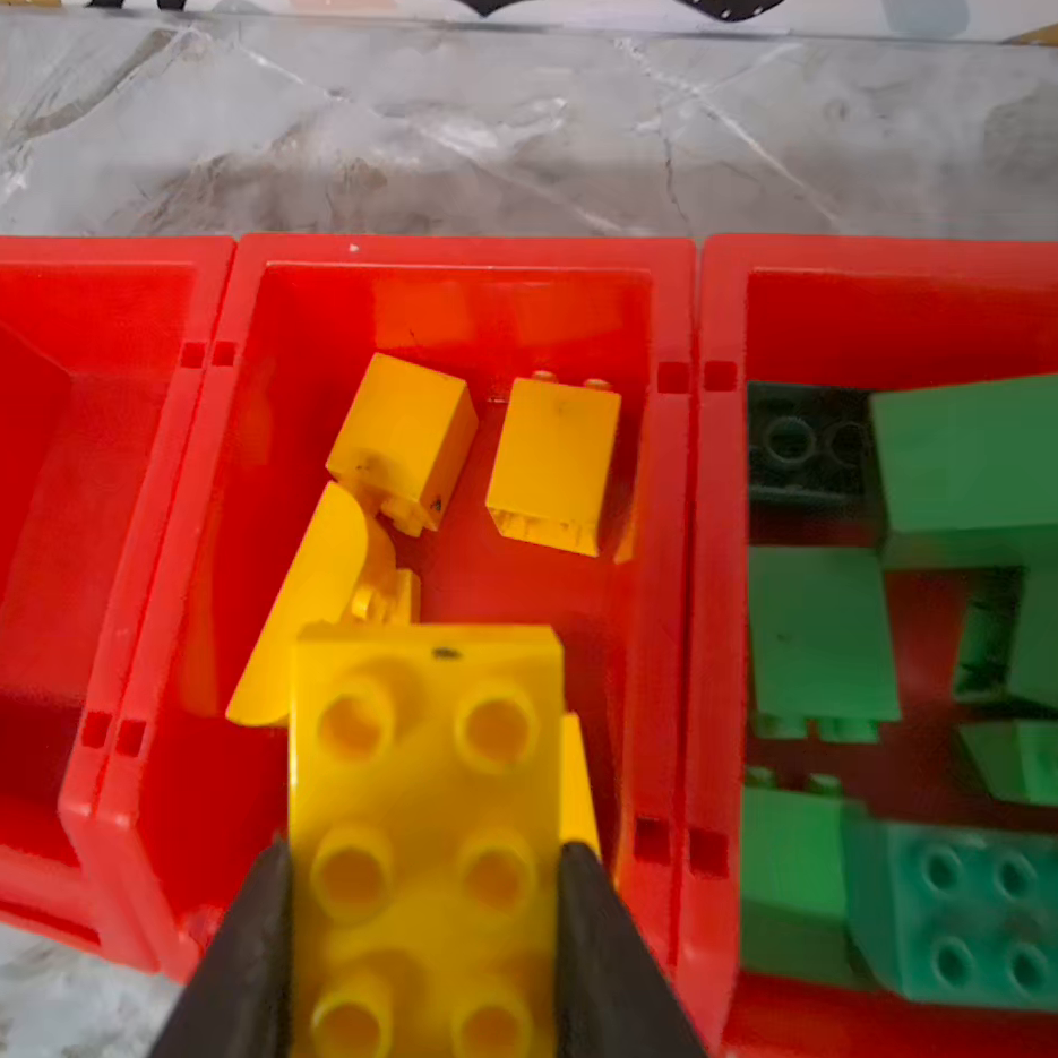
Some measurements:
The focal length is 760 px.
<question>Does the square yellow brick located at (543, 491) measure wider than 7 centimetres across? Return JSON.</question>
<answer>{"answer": false}</answer>
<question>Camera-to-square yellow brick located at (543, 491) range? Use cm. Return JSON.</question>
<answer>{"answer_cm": 21.3}</answer>
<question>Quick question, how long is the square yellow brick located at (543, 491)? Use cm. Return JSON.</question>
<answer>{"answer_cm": 4.5}</answer>
